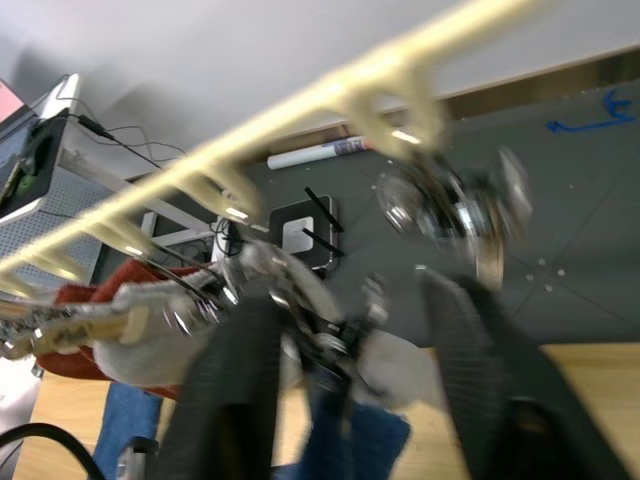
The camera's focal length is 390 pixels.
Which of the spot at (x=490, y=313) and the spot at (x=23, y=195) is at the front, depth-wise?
spot at (x=490, y=313)
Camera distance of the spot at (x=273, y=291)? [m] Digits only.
0.095
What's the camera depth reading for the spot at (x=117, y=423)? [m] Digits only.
0.455
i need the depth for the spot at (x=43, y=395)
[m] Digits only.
0.551
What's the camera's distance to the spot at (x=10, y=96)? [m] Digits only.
1.050
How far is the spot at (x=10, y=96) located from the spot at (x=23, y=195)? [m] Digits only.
0.315
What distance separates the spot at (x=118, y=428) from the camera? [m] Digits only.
0.452
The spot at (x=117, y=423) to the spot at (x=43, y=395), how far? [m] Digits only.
0.183
